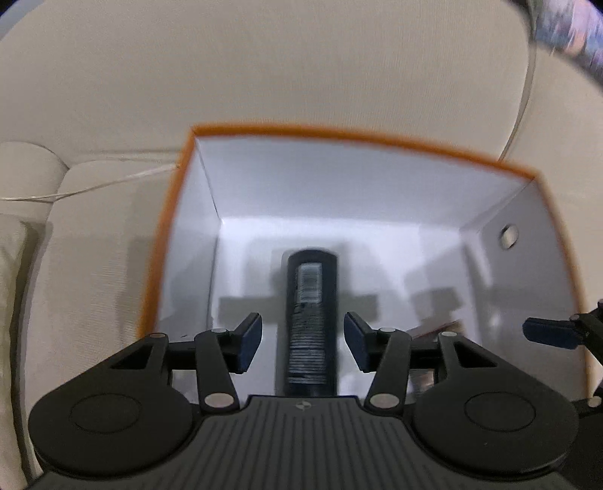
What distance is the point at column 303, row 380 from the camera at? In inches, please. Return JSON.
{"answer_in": 7.3}
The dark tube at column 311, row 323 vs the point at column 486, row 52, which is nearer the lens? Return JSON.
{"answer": "dark tube at column 311, row 323"}
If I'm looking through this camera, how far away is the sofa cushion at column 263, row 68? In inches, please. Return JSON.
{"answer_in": 11.2}
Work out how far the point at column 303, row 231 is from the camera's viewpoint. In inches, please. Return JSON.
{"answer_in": 10.1}
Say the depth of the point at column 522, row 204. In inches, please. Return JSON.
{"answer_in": 8.3}
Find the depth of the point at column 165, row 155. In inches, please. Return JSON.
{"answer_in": 12.3}
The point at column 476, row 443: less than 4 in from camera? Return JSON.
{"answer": true}
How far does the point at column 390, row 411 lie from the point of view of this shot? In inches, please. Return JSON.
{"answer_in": 2.2}
